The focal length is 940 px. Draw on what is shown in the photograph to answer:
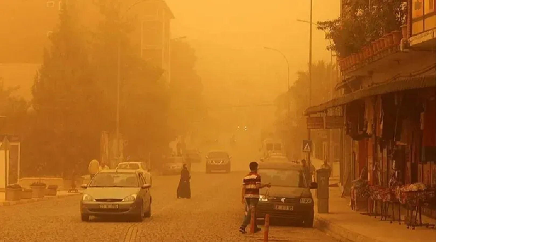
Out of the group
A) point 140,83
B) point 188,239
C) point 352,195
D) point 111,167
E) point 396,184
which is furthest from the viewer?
point 140,83

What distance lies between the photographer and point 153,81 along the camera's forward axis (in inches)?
2840

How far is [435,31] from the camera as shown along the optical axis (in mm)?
20297

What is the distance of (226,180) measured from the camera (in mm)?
62219

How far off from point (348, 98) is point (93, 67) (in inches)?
1650

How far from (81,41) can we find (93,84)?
3671mm

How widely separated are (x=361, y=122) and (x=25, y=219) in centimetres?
1008

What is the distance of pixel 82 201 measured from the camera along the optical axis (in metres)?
25.0

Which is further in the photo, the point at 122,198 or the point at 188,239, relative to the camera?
the point at 122,198

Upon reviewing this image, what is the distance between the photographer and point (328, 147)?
67.8 meters

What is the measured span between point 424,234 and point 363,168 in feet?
36.5

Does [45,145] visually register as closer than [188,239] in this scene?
No

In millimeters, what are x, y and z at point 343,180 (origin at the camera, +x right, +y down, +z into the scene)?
(3175, 2911, 46250)

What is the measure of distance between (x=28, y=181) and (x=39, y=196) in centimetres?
1690

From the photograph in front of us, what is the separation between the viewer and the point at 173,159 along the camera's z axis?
73.3 metres

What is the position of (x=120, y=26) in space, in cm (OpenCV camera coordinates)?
(-1138, -682, 6775)

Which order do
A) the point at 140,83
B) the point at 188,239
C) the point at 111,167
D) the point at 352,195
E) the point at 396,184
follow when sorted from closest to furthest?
the point at 188,239, the point at 396,184, the point at 352,195, the point at 111,167, the point at 140,83

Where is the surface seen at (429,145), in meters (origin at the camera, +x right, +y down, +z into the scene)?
(3.28, 0.53, 20.56)

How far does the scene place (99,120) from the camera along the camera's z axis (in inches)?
2451

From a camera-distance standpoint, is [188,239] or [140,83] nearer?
[188,239]

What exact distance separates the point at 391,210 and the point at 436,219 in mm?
19347

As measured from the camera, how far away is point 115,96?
67.3 metres

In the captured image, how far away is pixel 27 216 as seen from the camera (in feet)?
89.2
